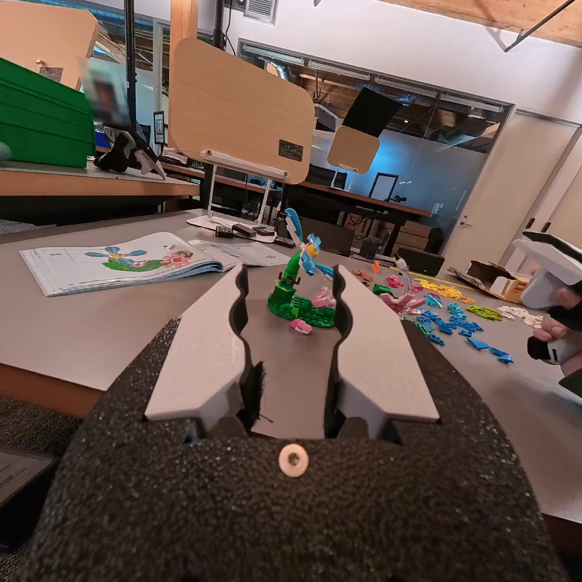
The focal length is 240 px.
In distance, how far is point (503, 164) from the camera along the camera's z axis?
3505mm

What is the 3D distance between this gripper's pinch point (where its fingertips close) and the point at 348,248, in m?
0.67

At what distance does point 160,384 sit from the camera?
0.225 feet

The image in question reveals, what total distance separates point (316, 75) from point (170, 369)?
4741 mm

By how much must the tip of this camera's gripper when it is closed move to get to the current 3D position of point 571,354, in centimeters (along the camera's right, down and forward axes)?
(31.2, 8.6, 12.0)

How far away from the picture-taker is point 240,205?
96.87 inches

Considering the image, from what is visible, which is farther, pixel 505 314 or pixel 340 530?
pixel 505 314

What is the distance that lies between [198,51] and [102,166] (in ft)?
1.06

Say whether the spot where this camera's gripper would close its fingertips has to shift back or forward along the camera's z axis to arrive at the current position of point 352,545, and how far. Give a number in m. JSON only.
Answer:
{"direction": "back", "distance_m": 0.112}

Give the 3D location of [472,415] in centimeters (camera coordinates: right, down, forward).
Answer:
(4.6, 3.1, 6.2)

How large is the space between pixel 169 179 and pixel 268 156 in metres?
0.31

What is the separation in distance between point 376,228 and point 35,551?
4565 millimetres

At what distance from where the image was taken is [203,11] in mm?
3147

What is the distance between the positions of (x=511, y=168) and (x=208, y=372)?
502.1 centimetres

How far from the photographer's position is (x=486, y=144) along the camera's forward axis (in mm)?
3473

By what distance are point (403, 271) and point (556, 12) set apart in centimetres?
406.0

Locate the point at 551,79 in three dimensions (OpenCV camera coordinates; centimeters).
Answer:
(325.2, -264.2, 304.7)

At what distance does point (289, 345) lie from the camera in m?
0.24

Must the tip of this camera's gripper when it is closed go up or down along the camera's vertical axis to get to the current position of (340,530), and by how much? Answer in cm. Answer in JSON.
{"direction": "down", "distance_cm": 5.5}

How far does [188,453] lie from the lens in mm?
51

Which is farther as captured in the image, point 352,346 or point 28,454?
point 28,454

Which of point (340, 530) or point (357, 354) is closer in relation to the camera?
point (340, 530)

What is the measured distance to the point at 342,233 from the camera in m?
0.78

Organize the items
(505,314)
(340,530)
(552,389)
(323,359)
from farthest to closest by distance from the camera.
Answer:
(505,314), (552,389), (323,359), (340,530)

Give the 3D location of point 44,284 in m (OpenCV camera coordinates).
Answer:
(-0.239, -0.006, 0.236)

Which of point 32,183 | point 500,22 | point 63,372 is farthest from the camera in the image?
point 500,22

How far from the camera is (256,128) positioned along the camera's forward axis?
23.46 inches
